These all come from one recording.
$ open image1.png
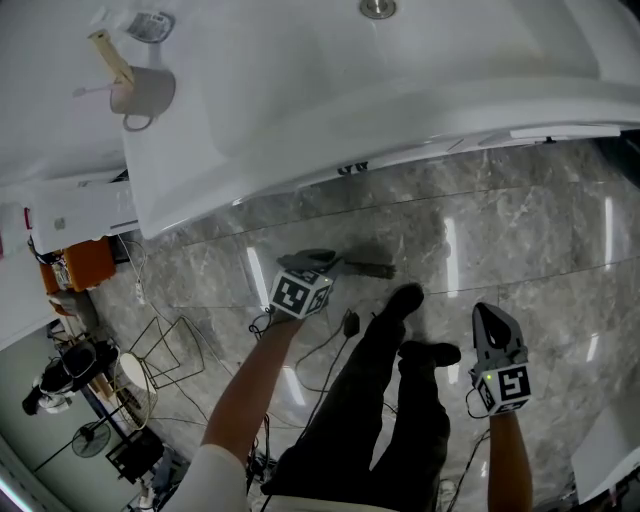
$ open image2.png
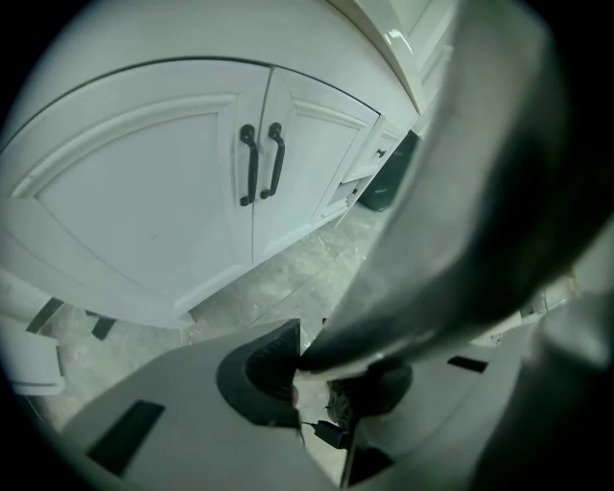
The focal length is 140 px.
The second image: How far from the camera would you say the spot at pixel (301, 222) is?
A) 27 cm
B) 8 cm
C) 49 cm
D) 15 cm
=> C
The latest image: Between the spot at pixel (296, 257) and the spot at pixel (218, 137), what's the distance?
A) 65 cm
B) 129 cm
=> A
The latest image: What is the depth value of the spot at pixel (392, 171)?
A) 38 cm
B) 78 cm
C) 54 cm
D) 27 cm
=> B
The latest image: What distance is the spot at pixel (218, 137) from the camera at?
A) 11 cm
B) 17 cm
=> A
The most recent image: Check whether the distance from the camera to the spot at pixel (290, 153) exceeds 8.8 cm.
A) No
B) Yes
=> B
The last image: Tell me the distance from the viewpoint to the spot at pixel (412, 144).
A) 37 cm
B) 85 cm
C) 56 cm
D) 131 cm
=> C
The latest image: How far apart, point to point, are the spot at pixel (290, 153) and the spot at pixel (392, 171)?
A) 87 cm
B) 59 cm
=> A
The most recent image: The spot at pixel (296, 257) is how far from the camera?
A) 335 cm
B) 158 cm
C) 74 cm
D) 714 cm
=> C
